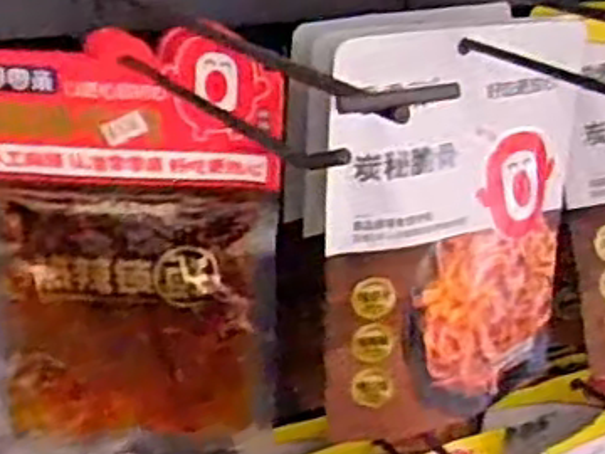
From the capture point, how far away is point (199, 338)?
56.8cm

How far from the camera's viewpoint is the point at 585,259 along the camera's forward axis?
2.208 feet

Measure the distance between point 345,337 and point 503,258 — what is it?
0.113 metres

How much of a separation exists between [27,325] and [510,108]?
301 millimetres

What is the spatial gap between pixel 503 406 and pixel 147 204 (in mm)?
374

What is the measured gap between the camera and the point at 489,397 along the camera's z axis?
654 mm

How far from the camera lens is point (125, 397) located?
0.578m

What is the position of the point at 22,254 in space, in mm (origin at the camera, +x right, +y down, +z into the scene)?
(-148, 15, 549)

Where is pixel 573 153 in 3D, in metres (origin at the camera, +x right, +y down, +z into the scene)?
(0.175, -0.047, 0.636)

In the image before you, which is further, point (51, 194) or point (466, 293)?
point (466, 293)

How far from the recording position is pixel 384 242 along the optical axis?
1.863 feet

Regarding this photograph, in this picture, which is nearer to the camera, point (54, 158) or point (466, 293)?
point (54, 158)

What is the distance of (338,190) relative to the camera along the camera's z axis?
551 millimetres

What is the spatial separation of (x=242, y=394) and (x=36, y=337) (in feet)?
0.389

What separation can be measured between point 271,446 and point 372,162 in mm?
194

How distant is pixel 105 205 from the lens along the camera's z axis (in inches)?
21.27

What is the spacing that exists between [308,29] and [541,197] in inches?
7.55

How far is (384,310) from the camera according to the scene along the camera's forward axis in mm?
579

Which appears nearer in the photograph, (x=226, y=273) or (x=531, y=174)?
(x=226, y=273)

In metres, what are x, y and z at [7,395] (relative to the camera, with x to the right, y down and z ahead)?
(-0.163, 0.094, 0.577)

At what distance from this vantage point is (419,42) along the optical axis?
550mm
